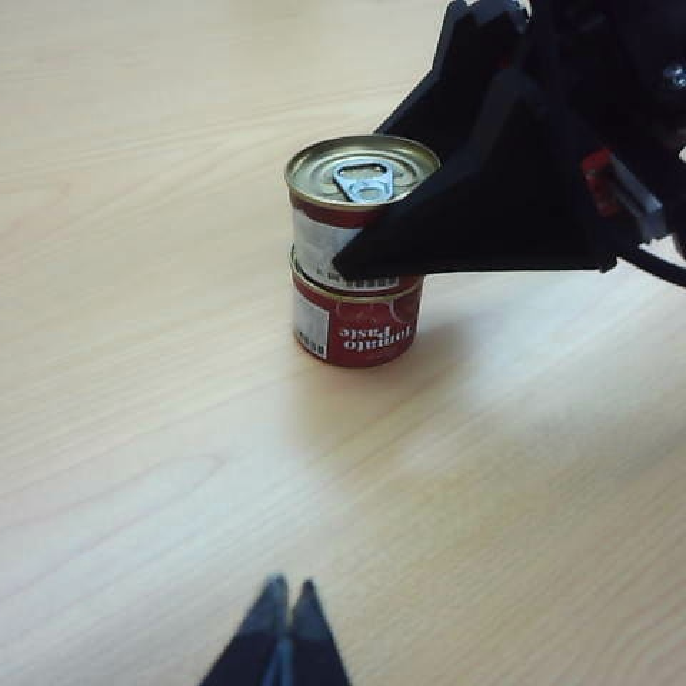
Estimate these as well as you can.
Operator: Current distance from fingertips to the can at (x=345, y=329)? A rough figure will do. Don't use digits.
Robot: sixteen centimetres
